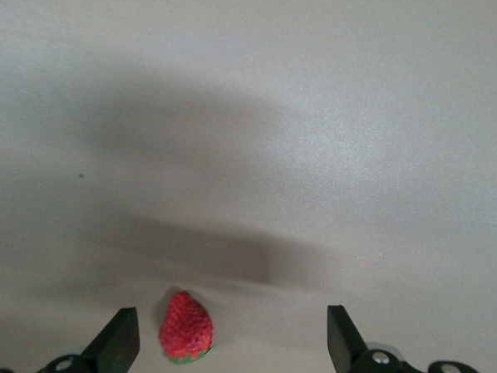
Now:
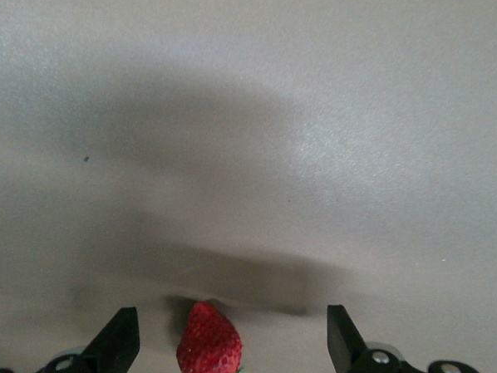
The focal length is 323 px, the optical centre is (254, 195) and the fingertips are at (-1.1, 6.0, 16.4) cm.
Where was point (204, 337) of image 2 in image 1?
[180, 320]
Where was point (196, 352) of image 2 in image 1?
[174, 332]
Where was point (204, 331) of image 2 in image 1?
[181, 315]
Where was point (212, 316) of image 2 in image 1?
[188, 304]
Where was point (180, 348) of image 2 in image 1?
[162, 329]
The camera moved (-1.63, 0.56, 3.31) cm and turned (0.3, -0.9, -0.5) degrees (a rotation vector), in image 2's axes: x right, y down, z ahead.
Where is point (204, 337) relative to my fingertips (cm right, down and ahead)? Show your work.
In image 1: (180, 320)
Lens distortion: small
Corrected for the turn = (180, 320) rotated by (-0.3, 0.9, 0.5) degrees = (184, 321)
Parallax in x = 184 - 204 = -20 px
Pixels from centre = 184 - 254 = -70 px
Depth = (focal length * move right - pixels from centre * move ahead) / parallax = (323 * (-1.63) - (-70) * 3.31) / (-20) = (-526.49 - (-231.7)) / (-20) = -294.79 / (-20) = 14.7 cm
Right of the camera = (x - centre x) * depth / focal length = (204 - 254) * 14.7 / 323 = -2.3 cm
Down from the camera = (y - centre y) * depth / focal length = (337 - 195) * 14.7 / 323 = 6.5 cm
Offset = (right, down, depth) - fingertips = (-2.3, 6.5, 14.7) - (-1.1, 6.0, 16.4) = (-1.2, 0.5, -1.7) cm
Would closing now pinch that exact spot? yes
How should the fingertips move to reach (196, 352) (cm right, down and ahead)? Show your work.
In image 1: (174, 332)
Lens distortion: small
Corrected for the turn = (174, 332) rotated by (-0.3, 0.9, 0.5) degrees = (178, 333)
Parallax in y = 333 - 352 = -19 px
Pixels from centre = 333 - 195 = 138 px
Depth = (focal length * move down - pixels from centre * move ahead) / parallax = (323 * 0.56 - 138 * 3.31) / (-19) = (180.88 - 456.78) / (-19) = -275.9 / (-19) = 14.5 cm
Right of the camera = (x - centre x) * depth / focal length = (196 - 254) * 14.5 / 323 = -2.6 cm
Down from the camera = (y - centre y) * depth / focal length = (352 - 195) * 14.5 / 323 = 7.0 cm
Offset = (right, down, depth) - fingertips = (-2.6, 7.0, 14.5) - (-1.1, 6.0, 16.4) = (-1.5, 1.0, -1.9) cm
Would closing now pinch that exact spot? yes
